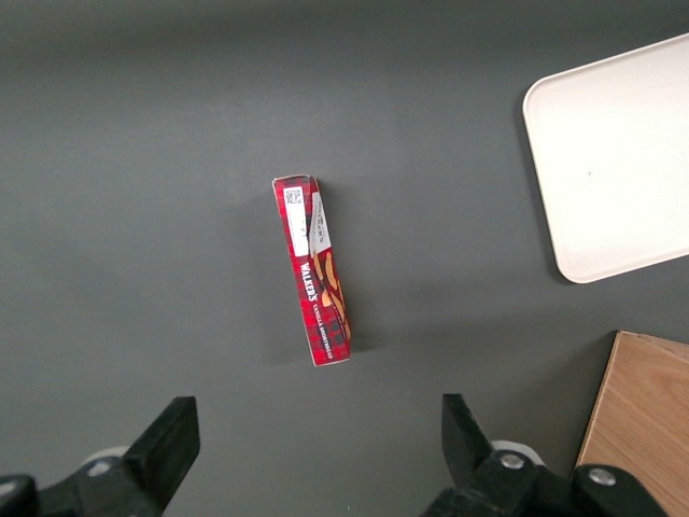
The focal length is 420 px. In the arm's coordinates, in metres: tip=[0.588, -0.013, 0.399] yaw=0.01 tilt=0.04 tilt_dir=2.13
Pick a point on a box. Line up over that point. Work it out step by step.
Box: pixel (314, 269)
Where the gripper would land: (342, 264)
Error right in the image ~ -0.028 m
Error up in the image ~ 0.007 m
Image right, in the arm's axes = (cos(yaw), sin(yaw)) = (cos(0.01), sin(0.01)) = (1.000, 0.010)
Image up, in the arm's axes = (-sin(yaw), cos(yaw)) = (-0.010, 1.000)
Move = error right * image right + error up * image up = -0.028 * (1.000, 0.010) + 0.007 * (-0.010, 1.000) = (-0.028, 0.007) m
Target = tip + move = (0.588, -0.013) + (-0.028, 0.007) = (0.560, -0.006) m
Length of the move = sqrt((-0.028)**2 + 0.007**2) = 0.029 m
Lined up to begin with (within 0.02 m)? 0.029 >= 0.02, so no
